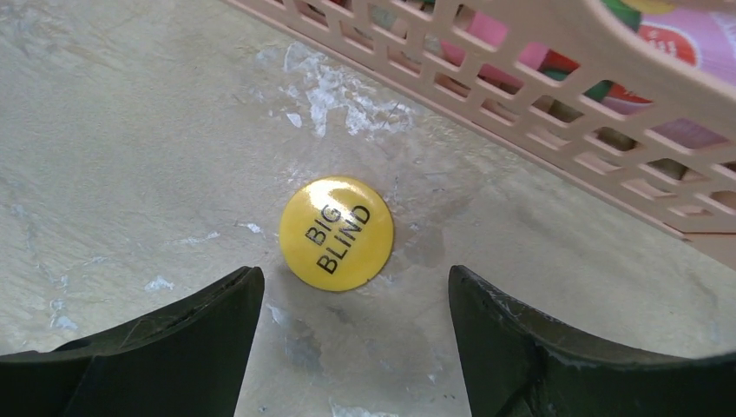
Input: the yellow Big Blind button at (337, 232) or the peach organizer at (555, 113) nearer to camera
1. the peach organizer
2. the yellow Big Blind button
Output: 1.
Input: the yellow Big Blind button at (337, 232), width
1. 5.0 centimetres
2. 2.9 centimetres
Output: 1.
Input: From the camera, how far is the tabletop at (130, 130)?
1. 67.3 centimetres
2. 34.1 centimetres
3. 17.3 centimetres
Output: 3.
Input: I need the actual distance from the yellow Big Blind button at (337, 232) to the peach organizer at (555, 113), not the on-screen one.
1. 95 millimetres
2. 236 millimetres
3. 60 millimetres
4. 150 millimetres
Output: 1.
